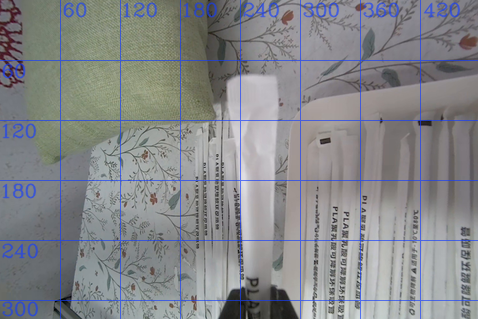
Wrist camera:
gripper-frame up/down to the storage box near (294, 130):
1.3 inches up
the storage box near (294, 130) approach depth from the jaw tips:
5.6 inches
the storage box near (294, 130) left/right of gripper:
right
